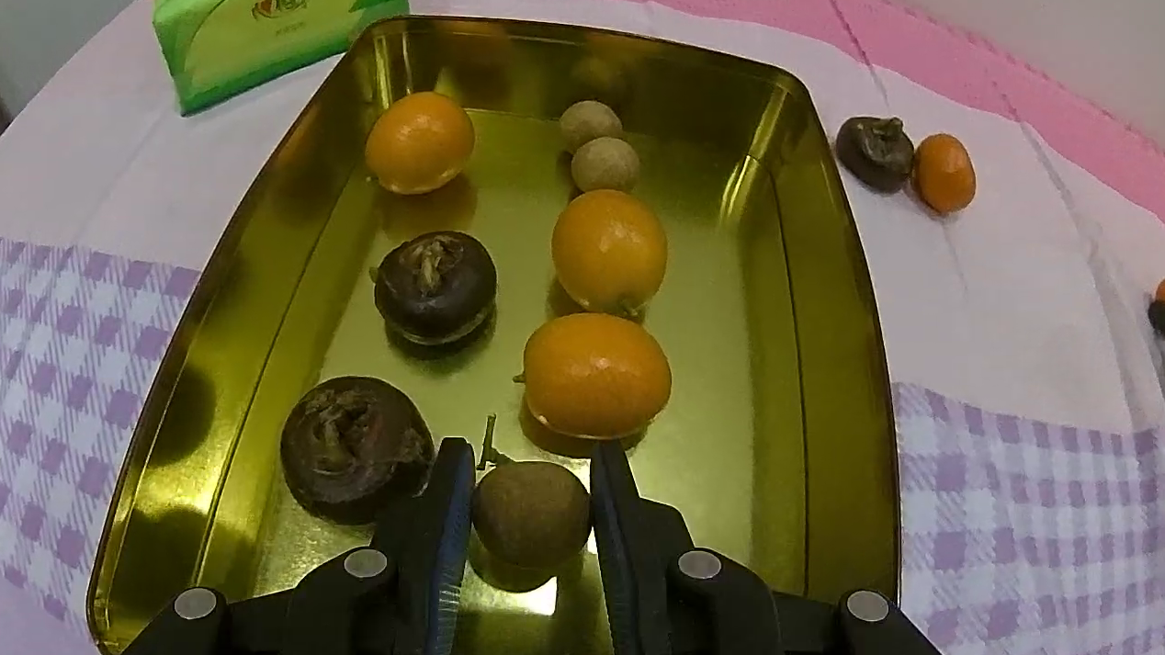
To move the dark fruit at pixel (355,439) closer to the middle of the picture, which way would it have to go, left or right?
Right.
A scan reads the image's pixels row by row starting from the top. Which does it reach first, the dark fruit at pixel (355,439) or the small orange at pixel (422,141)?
The small orange.
